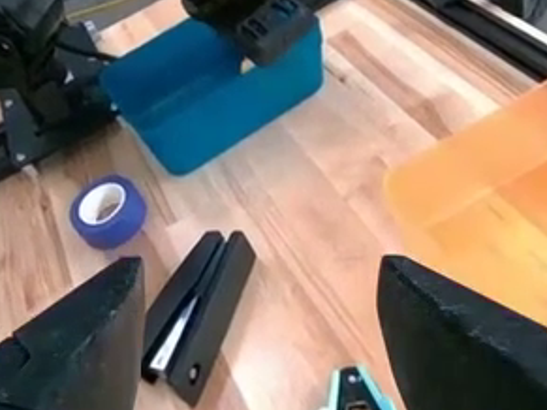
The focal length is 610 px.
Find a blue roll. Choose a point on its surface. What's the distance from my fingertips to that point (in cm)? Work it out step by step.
Where the fingertips would meet: pixel (271, 279), depth ~ 10.9 cm
Blue roll: pixel (108, 205), depth ~ 53.4 cm
Forward = object depth - fingertip depth = 53.4 - 10.9 = 42.5 cm
Right of the fingertips ~ -10.2 cm
Down from the fingertips ~ 0.8 cm
Distance = sqrt(forward**2 + right**2 + down**2) = sqrt(42.5**2 + (-10.2)**2 + 0.8**2) = 43.7 cm
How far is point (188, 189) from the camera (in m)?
0.535
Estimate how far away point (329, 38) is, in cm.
61.2
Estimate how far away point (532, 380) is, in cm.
6.4
